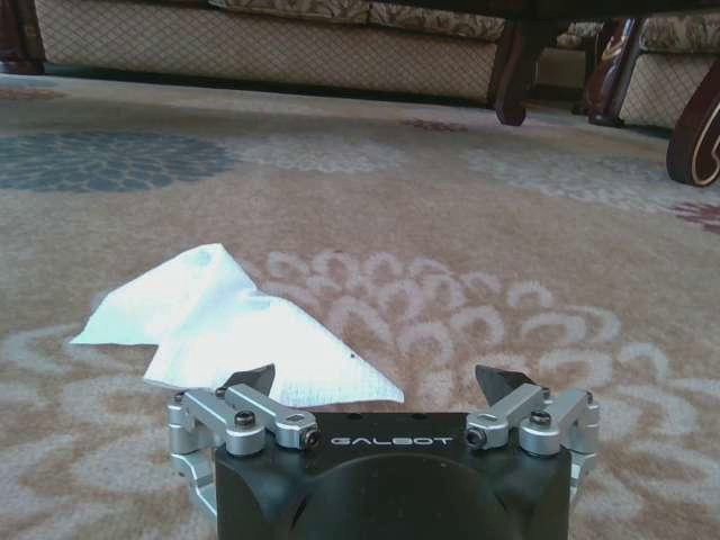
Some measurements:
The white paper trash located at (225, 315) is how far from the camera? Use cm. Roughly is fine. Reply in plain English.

26 centimetres, roughly.

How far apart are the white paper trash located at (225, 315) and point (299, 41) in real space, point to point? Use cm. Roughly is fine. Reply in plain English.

That's roughly 158 centimetres.

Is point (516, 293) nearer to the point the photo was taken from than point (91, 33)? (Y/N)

Y

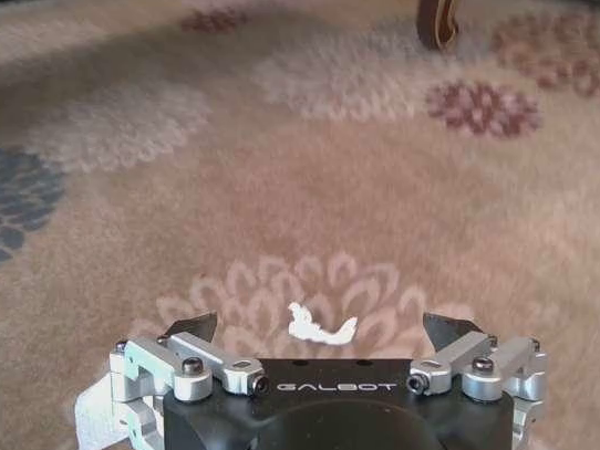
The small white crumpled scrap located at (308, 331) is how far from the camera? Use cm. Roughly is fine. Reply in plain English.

47 centimetres, roughly.

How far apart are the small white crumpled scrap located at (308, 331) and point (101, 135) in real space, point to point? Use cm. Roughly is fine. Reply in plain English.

That's roughly 57 centimetres.

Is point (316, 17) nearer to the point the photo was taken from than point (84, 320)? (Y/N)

N

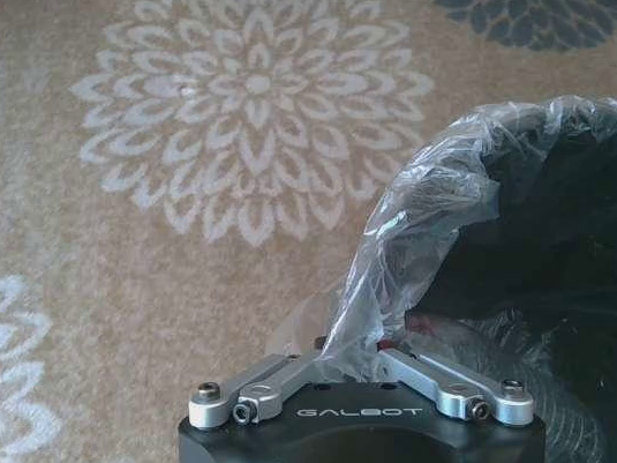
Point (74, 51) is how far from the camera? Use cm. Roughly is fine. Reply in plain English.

61 centimetres, roughly.

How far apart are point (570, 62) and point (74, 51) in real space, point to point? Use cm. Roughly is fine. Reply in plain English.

That's roughly 68 centimetres.

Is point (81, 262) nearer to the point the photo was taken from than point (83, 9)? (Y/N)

Y

